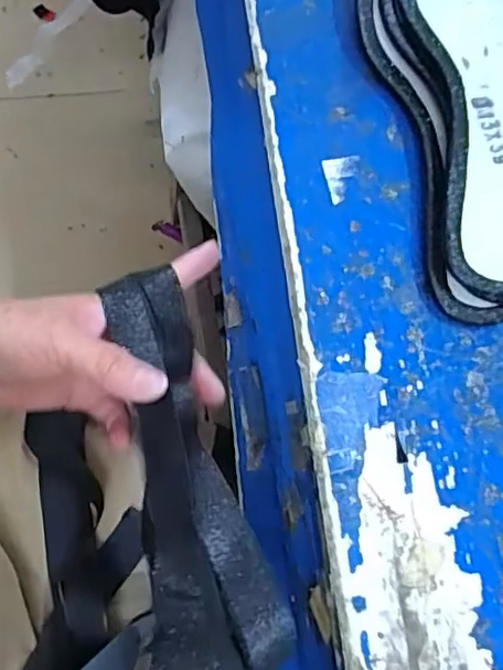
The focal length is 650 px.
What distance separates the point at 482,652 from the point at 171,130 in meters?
0.503

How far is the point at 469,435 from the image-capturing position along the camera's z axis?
1.081 feet

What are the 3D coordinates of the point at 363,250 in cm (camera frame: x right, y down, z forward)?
(5.7, -4.4, 34.7)

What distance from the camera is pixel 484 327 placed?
13.57 inches

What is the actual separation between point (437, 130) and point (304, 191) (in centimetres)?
7.6

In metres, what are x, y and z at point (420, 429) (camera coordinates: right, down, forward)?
(0.081, 0.046, 0.326)

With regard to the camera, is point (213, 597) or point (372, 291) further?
point (372, 291)

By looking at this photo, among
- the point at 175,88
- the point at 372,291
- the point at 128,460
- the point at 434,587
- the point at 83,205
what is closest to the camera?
the point at 434,587

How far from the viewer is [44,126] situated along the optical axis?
106.5 cm

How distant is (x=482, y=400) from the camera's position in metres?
0.336

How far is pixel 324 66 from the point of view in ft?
1.224

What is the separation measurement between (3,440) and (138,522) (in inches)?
3.93

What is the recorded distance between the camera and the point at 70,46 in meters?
1.101

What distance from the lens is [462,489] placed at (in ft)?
1.056

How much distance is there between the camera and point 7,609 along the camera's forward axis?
0.360 m

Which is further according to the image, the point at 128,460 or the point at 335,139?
the point at 128,460

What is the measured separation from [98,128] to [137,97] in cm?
8.6

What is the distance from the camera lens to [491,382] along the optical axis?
33.8cm

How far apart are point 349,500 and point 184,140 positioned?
419 mm

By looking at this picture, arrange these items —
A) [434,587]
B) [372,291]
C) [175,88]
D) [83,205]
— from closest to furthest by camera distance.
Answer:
[434,587] < [372,291] < [175,88] < [83,205]

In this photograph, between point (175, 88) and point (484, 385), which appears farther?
point (175, 88)

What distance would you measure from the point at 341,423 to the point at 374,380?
0.027m

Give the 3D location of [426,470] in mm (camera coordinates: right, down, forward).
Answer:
(83, 65, 322)
